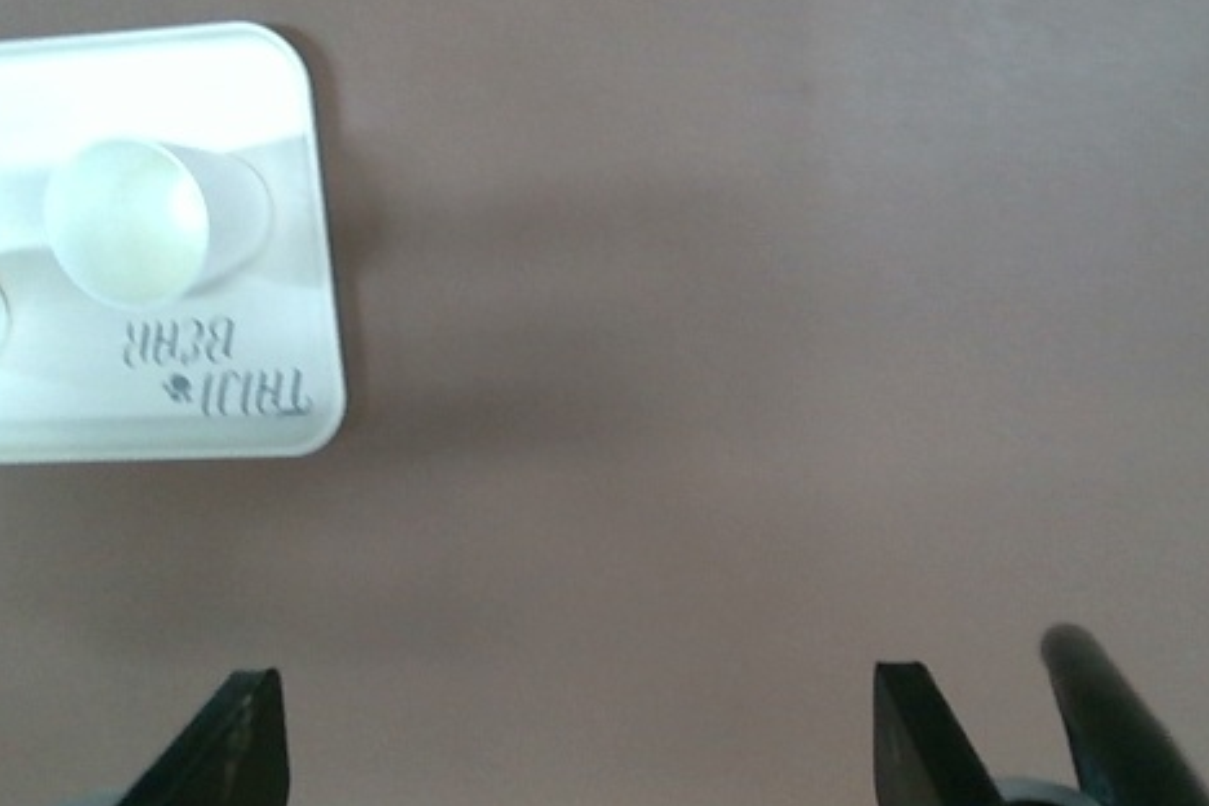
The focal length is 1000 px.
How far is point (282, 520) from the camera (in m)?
0.540
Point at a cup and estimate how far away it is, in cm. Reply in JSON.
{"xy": [153, 220], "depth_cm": 43.6}
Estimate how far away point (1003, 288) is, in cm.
47.6
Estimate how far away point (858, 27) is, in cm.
46.3
